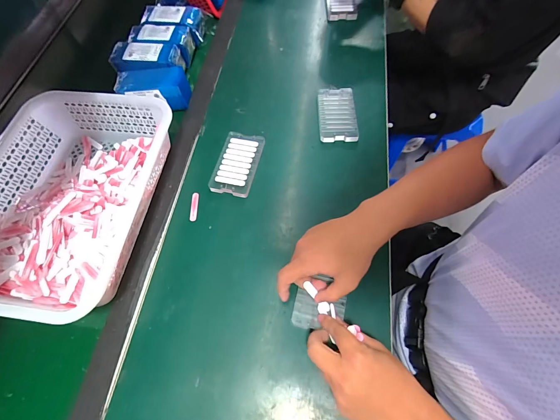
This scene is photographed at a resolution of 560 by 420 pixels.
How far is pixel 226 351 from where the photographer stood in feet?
1.256

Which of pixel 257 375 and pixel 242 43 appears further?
pixel 242 43

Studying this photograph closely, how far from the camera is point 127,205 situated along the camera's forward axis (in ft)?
1.456

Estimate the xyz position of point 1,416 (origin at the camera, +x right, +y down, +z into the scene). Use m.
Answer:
(-0.354, 0.263, 0.368)

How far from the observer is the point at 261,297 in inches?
16.19

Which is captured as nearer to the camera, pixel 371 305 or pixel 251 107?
pixel 371 305

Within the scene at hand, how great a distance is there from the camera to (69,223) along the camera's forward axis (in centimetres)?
41.8

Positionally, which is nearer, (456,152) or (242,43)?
(456,152)

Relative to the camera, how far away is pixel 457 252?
1.132 ft

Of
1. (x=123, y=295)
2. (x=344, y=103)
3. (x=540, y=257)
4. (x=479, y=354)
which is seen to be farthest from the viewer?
(x=344, y=103)

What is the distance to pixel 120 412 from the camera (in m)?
0.349

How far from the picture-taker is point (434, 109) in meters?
0.812

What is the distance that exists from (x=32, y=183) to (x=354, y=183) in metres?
0.558

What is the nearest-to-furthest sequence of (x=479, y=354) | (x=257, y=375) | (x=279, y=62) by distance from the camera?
(x=479, y=354) → (x=257, y=375) → (x=279, y=62)

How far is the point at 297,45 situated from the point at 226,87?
0.674 feet

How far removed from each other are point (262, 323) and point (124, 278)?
0.219 m

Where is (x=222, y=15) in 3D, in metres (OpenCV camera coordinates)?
(-0.142, -0.481, 0.716)

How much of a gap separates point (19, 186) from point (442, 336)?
665 millimetres

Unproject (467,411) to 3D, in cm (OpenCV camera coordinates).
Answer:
(18.8, 20.3, 29.2)

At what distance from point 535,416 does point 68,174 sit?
2.232 ft

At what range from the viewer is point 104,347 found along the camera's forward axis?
39.6 centimetres

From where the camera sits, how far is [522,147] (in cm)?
33.1

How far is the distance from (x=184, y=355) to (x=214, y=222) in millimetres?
193
